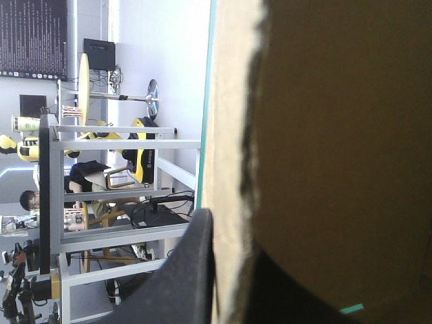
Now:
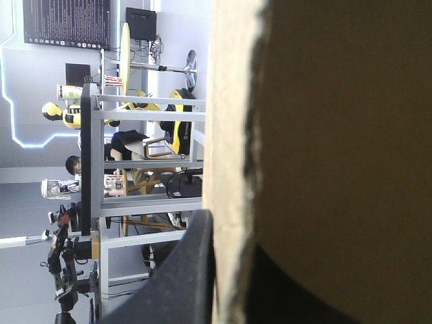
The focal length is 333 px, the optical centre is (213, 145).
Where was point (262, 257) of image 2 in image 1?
on the gripper
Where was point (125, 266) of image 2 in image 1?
[88, 305]
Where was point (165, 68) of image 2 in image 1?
[126, 97]
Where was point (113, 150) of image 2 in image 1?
[71, 183]
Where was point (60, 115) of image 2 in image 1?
[14, 148]
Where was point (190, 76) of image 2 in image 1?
[152, 105]
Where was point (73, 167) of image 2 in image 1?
[29, 202]
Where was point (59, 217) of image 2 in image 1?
[14, 256]
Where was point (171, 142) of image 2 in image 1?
[134, 171]
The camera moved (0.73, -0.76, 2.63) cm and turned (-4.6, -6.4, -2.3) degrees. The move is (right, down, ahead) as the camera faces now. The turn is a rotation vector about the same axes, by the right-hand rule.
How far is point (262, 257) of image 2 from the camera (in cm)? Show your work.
Match in image 1: it moves with the camera, so can't triangulate
Depth by eye: about 8.3 cm
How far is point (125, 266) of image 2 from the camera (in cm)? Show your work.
Match in image 1: (88, 305)
Lens distortion: small
Corrected for the turn = (88, 305) rotated by (4.6, 6.4, 2.3) degrees = (127, 264)
Parallax in x = 127 - 125 = 2 px, too small to triangulate
Depth by eye: about 222.8 cm
